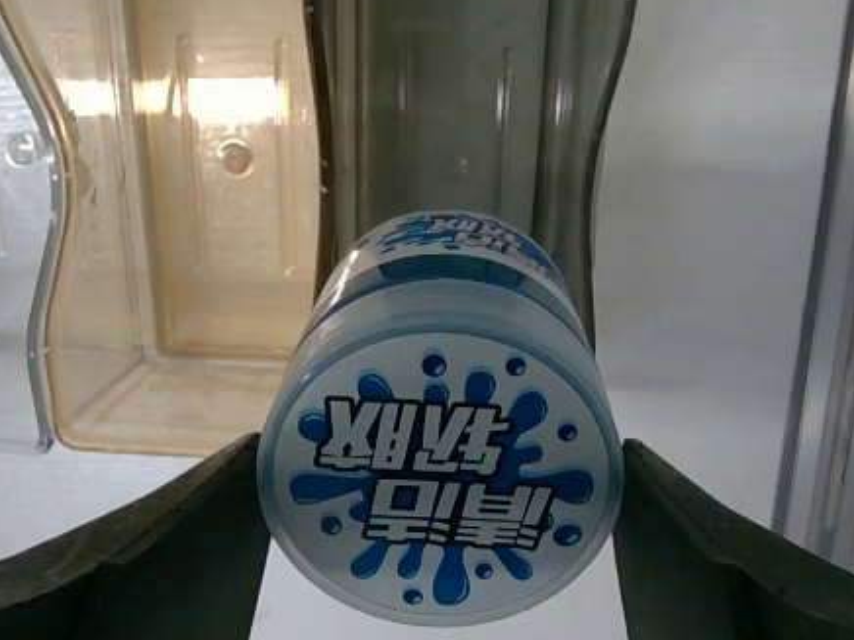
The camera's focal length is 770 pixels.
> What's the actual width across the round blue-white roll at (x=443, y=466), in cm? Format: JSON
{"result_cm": 5.6}
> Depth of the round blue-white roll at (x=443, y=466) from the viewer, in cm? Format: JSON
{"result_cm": 12.1}
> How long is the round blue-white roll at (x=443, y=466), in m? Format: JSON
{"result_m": 0.079}
